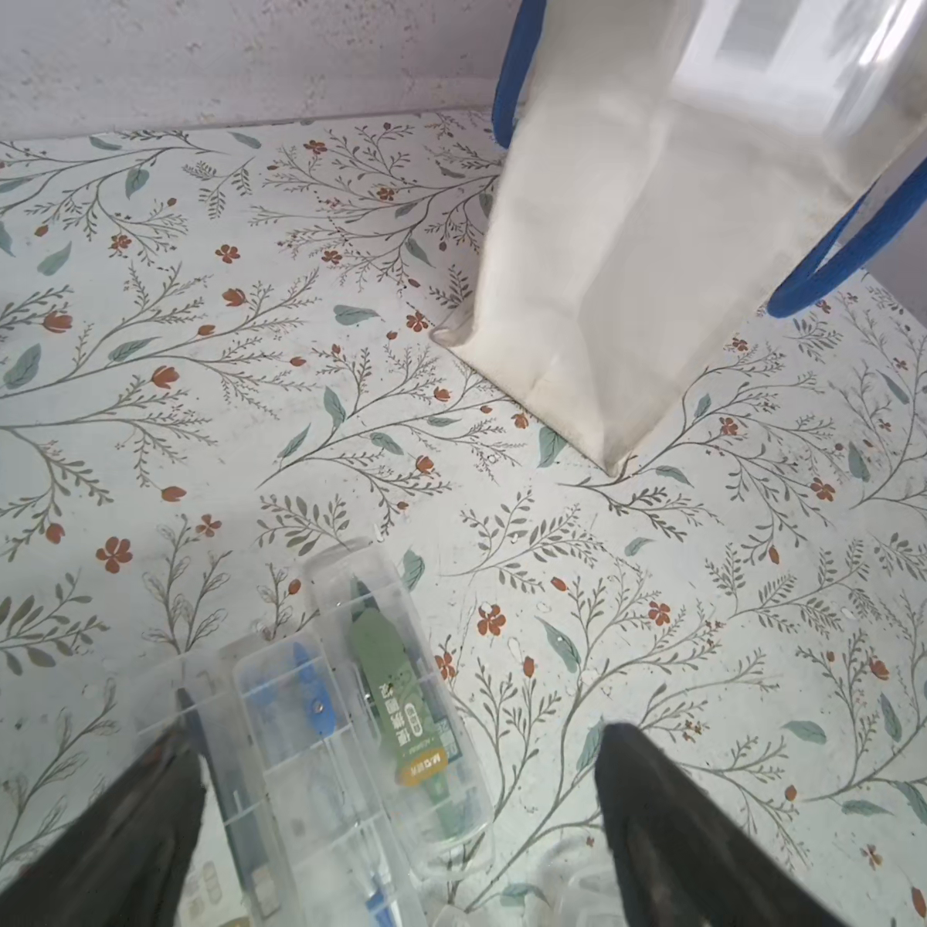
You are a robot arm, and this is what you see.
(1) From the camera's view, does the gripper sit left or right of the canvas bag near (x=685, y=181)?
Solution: left
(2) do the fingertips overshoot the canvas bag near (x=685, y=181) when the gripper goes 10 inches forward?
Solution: Yep
